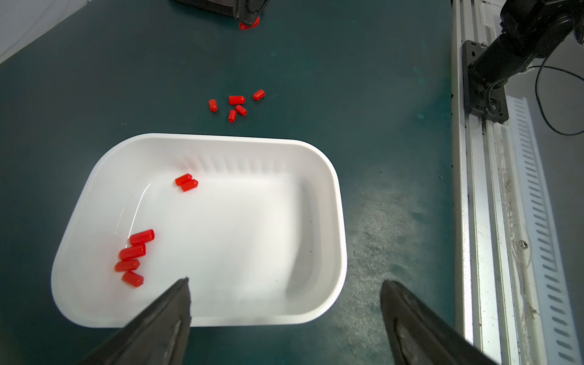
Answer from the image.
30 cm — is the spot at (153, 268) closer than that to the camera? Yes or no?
yes
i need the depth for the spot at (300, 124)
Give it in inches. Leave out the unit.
12.7
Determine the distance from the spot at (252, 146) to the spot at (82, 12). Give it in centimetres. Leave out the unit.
45.1
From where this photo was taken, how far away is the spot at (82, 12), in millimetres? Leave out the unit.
377
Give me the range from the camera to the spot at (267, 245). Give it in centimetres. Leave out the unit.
24.2
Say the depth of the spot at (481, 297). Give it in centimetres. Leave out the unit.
24.4
